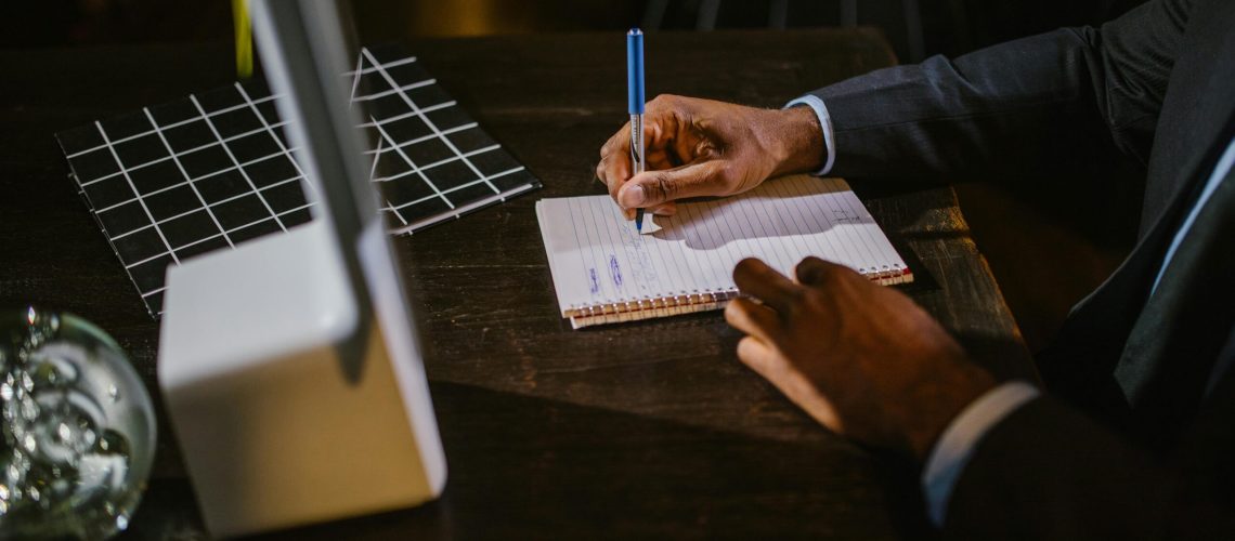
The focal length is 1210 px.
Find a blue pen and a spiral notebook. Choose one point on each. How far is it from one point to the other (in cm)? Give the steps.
Blue pen: at (636, 105), depth ≈ 75.1 cm
Spiral notebook: at (703, 249), depth ≈ 76.0 cm
Difference across the image ≈ 9.9 cm
Depth difference = 76.0 − 75.1 = 0.9 cm
Straight-line distance = √(difference across the image² + depth difference²) = √(9.9² + 0.9²) = 9.9 cm
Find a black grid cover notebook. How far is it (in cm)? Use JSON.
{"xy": [259, 174], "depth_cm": 83.5}
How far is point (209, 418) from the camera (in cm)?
56.7
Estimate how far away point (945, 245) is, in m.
0.77
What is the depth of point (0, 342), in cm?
60.1
